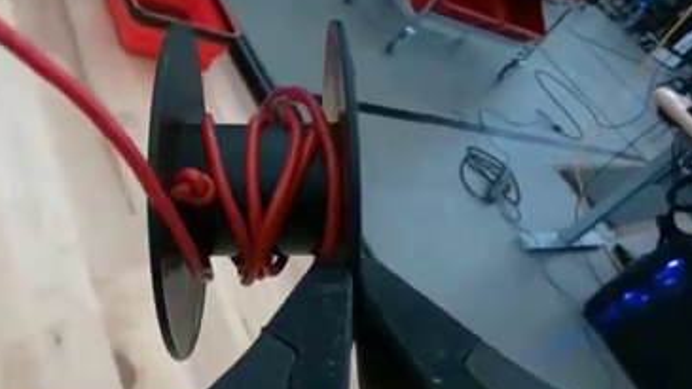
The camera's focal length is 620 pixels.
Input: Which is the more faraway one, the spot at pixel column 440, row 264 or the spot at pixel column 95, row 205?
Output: the spot at pixel column 440, row 264
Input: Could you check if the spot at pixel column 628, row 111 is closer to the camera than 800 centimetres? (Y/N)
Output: Y
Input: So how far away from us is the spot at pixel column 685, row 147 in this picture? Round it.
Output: approximately 229 centimetres
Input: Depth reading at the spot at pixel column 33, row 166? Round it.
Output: approximately 41 centimetres
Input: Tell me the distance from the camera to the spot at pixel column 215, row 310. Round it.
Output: approximately 42 centimetres
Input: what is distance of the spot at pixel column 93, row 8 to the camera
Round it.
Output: approximately 57 centimetres
